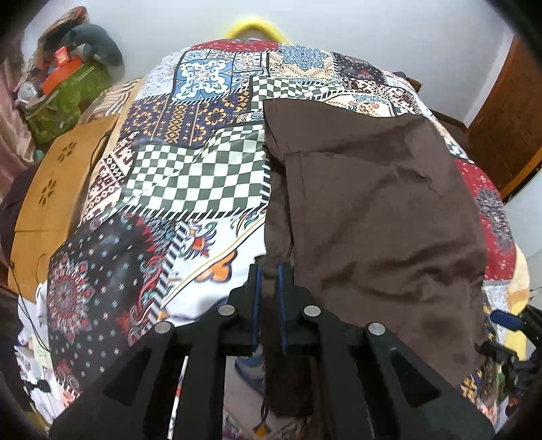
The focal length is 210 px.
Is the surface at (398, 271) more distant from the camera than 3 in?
Yes.
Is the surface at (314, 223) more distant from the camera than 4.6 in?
Yes.
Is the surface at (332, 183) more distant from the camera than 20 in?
No.
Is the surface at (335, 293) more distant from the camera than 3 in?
Yes.
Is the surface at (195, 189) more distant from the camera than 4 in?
Yes.
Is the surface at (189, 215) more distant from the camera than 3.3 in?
Yes.
